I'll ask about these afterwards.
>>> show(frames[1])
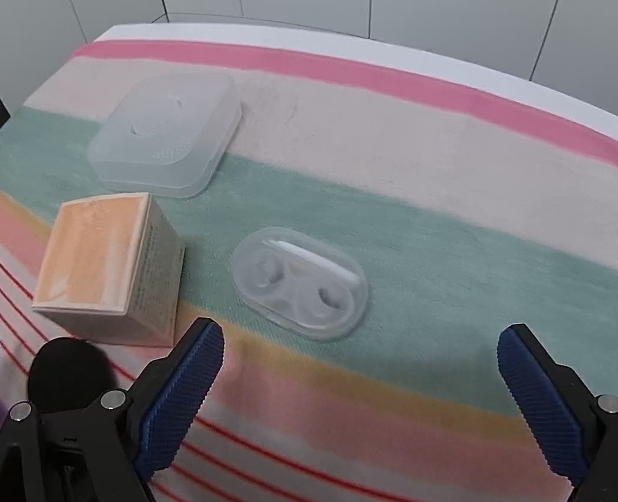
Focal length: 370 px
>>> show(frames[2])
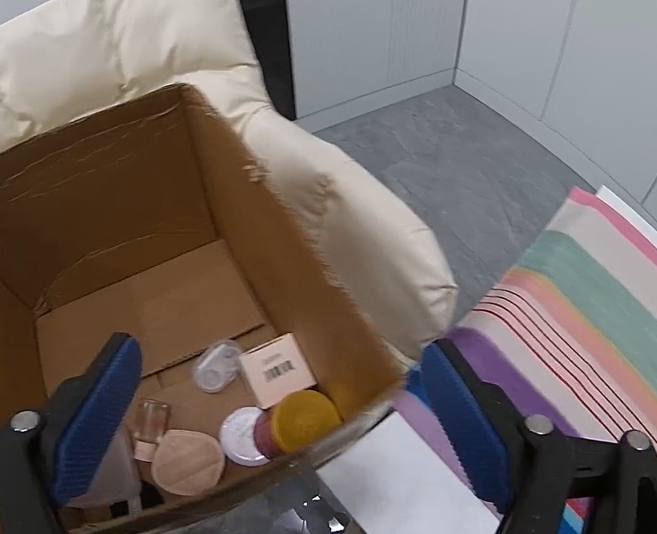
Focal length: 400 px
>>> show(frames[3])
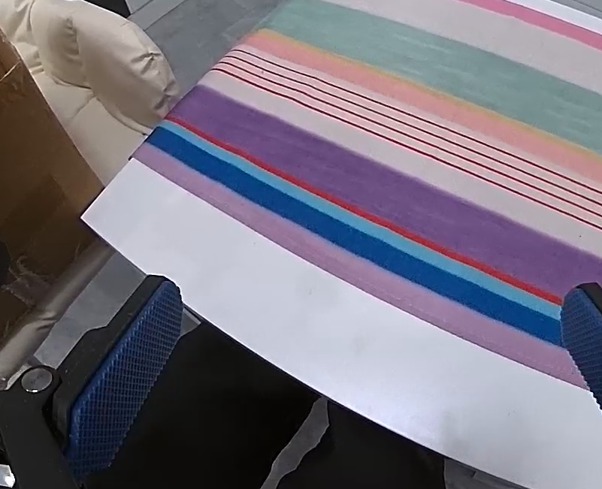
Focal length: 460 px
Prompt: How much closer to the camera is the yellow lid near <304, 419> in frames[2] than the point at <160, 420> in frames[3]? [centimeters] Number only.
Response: 7.1

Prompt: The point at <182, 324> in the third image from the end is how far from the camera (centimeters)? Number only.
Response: 15.4

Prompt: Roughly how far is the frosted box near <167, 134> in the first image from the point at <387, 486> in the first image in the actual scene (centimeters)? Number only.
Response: 19.2

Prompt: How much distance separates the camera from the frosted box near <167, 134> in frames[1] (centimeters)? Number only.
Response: 17.9

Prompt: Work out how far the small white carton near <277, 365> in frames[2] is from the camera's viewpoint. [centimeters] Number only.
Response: 32.7

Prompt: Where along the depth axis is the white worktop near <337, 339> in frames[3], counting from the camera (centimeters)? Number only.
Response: 34.4

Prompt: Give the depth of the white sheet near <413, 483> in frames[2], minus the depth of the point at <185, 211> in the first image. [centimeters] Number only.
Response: 10.1

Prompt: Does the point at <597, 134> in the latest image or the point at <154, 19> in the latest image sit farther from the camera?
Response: point at <154, 19> in the latest image

